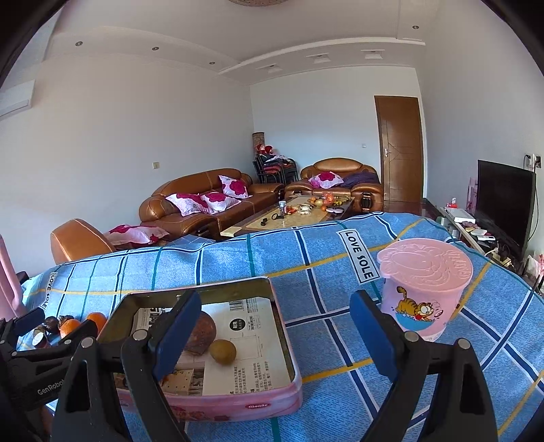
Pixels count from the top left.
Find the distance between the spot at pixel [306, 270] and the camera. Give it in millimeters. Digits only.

285

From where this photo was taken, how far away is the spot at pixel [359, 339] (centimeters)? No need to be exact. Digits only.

19

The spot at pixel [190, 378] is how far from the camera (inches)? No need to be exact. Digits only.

6

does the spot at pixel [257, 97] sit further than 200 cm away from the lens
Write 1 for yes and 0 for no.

1

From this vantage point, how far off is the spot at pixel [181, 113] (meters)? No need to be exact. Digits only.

2.54

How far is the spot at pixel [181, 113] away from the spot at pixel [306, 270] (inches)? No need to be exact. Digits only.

128

